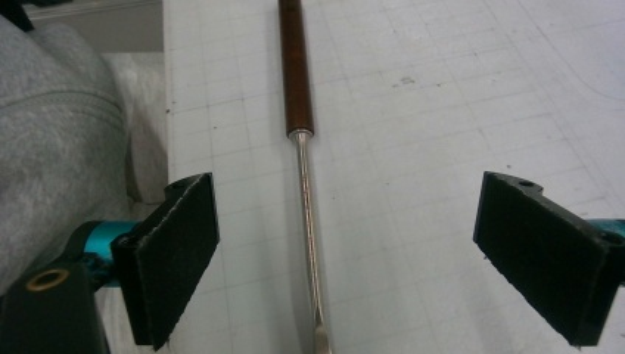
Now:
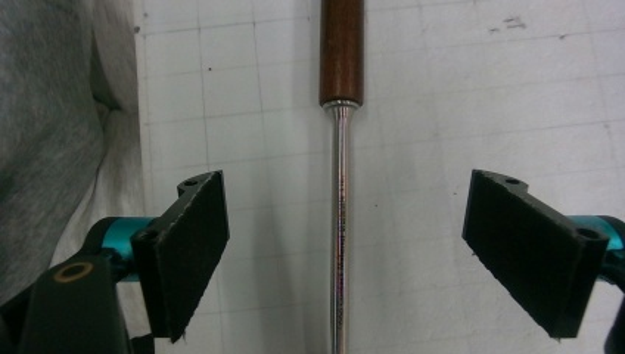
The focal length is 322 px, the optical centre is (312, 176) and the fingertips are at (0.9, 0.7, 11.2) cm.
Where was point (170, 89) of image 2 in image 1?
[189, 142]
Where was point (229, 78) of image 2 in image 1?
[227, 131]
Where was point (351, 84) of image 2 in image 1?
[305, 118]
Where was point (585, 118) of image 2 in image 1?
[465, 128]
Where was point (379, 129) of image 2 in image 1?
[329, 150]
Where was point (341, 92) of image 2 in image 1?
[298, 124]
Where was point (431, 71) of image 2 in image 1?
[359, 112]
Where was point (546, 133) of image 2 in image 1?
[442, 139]
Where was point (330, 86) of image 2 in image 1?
[291, 121]
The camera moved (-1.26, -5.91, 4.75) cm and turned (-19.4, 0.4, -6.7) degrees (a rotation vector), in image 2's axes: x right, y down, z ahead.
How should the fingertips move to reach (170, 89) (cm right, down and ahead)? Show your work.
Match in image 1: (189, 142)
Lens distortion: small
Without the rotation = (189, 142) rotated by (19.4, -0.4, 6.7) degrees = (185, 6)
Disparity in y = 6 − 89 = -83 px
Pixels from centre = 6 − 176 = -170 px
Depth = (focal length × move down − pixels from centre × move ahead) / disparity = (322 × (-5.91) − (-170) × 4.75) / (-83) = (-1903.02 − (-807.5)) / (-83) = -1095.52 / (-83) = 13.2 cm
Right of the camera = (x − centre x) × depth / focal length = (170 − 312) × 13.2 / 322 = -5.8 cm
Down from the camera = (y − centre y) × depth / focal length = (89 − 176) × 13.2 / 322 = -3.6 cm
Offset = (right, down, depth) − fingertips = (-5.8, -3.6, 13.2) − (0.9, 0.7, 11.2) = (-6.7, -4.3, 2.0) cm
Would the fingertips close on that exact spot? no
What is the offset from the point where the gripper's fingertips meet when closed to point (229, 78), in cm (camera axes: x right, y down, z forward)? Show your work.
Match in image 1: (227, 131)
Lens distortion: small
Without the rotation = (227, 131) rotated by (19.4, -0.4, 6.7) degrees = (228, -2)
Disparity in y = -2 − 78 = -80 px
Pixels from centre = -2 − 176 = -178 px
Depth = (focal length × move down − pixels from centre × move ahead) / disparity = (322 × (-5.91) − (-178) × 4.75) / (-80) = (-1903.02 − (-845.5)) / (-80) = -1057.52 / (-80) = 13.2 cm
Right of the camera = (x − centre x) × depth / focal length = (229 − 312) × 13.2 / 322 = -3.4 cm
Down from the camera = (y − centre y) × depth / focal length = (78 − 176) × 13.2 / 322 = -4.0 cm
Offset = (right, down, depth) − fingertips = (-3.4, -4.0, 13.2) − (0.9, 0.7, 11.2) = (-4.3, -4.7, 2.0) cm
Would the fingertips close on that exact spot? no
